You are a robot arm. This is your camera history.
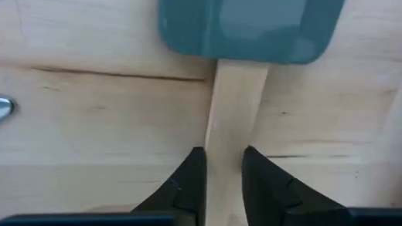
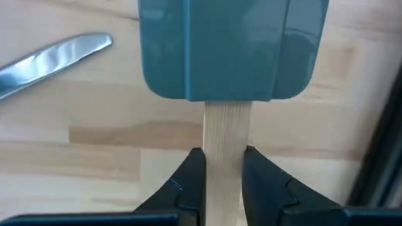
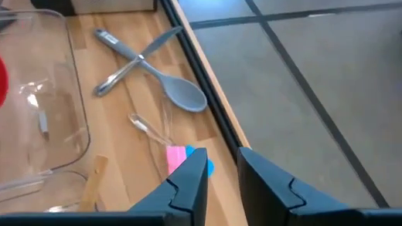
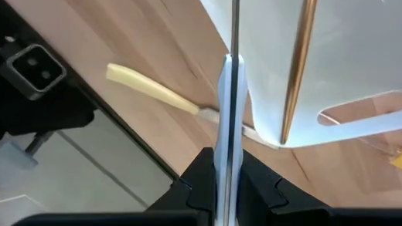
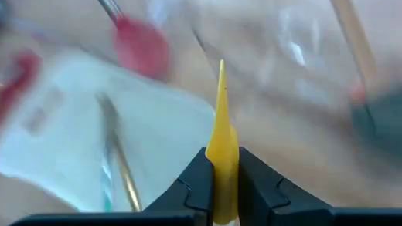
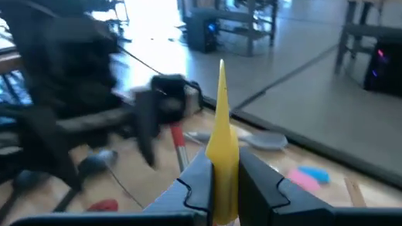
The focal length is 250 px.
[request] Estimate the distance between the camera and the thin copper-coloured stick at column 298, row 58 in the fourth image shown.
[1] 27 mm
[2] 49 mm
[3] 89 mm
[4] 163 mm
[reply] [4]
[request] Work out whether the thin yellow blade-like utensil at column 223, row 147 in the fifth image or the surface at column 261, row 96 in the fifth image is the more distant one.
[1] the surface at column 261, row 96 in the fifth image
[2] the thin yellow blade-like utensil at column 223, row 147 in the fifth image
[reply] [1]
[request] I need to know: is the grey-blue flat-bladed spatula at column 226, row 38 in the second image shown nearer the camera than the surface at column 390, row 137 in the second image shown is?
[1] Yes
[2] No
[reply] [1]
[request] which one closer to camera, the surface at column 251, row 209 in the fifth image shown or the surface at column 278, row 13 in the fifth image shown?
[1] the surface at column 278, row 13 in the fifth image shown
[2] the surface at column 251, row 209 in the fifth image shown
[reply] [2]
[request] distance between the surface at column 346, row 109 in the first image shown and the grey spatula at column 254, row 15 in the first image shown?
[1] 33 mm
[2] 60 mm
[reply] [2]
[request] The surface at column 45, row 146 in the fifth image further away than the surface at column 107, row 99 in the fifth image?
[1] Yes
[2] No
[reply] [2]
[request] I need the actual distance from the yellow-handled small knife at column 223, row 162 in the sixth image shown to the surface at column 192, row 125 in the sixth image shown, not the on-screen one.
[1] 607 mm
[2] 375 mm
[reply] [1]
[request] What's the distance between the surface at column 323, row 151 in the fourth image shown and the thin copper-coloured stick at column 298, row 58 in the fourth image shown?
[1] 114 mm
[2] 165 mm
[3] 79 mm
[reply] [2]
